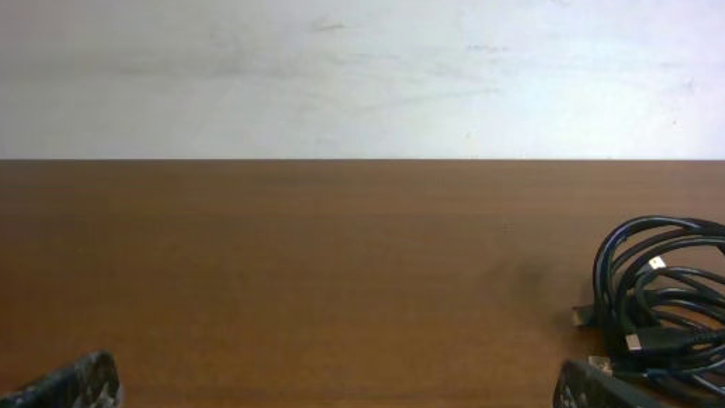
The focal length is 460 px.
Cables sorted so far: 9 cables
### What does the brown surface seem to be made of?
It seems to be made of wood or a wood-look material.

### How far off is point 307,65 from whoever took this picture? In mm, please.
580 mm

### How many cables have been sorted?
9 cables

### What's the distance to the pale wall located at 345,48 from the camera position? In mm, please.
569 mm

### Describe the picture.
A bundle of black cables lies at the right side of a brown tabletop in front of a pale wall, with dark gripper tips at the bottom edge.

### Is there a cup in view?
No, there is no cup in view.

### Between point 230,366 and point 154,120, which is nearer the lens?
point 230,366

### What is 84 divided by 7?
12

